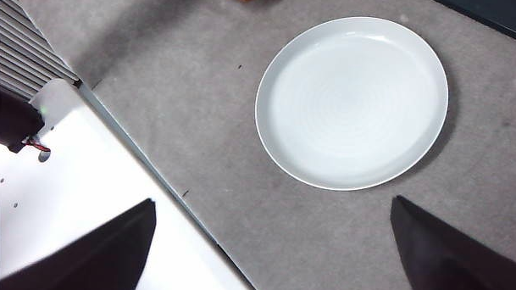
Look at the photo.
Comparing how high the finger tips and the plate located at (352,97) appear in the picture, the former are lower.
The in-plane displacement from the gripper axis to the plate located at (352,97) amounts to 8.0cm right and 4.8cm down.
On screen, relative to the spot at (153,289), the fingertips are higher.
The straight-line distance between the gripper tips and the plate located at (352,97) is 27.9cm.
